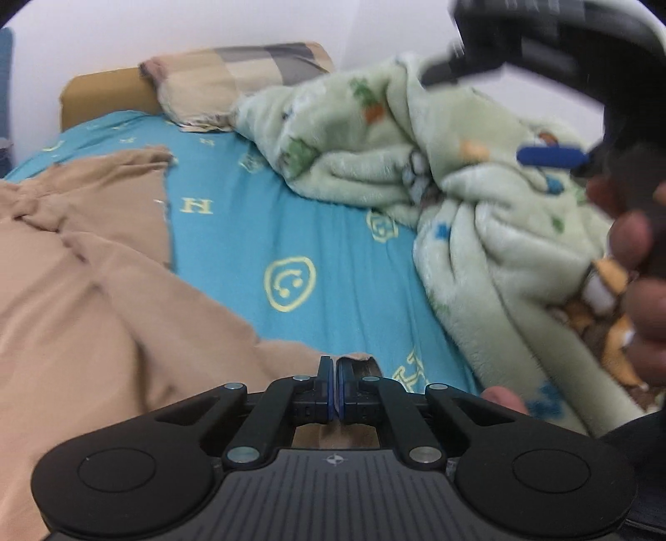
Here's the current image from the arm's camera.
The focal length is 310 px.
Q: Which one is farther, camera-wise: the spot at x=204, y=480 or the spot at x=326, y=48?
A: spot at x=326, y=48
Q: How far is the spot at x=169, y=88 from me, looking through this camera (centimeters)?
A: 64.7
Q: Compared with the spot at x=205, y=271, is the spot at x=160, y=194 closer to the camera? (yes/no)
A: No
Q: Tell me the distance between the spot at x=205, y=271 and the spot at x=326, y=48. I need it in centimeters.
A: 123.3
